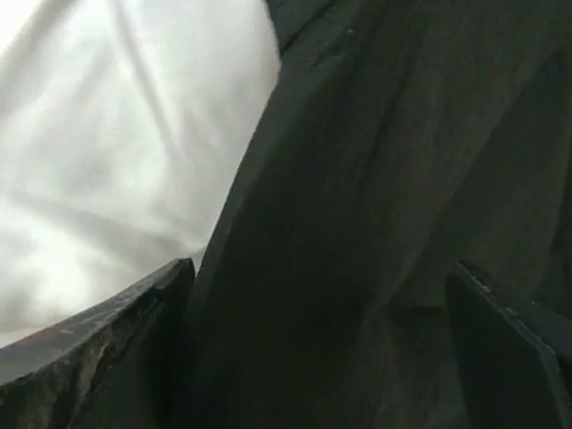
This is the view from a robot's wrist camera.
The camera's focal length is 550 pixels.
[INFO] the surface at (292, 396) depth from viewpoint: 15cm
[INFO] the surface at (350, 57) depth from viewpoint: 13cm
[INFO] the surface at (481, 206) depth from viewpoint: 22cm
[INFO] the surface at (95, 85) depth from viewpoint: 14cm
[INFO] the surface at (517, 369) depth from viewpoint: 9cm
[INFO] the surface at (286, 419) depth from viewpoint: 15cm
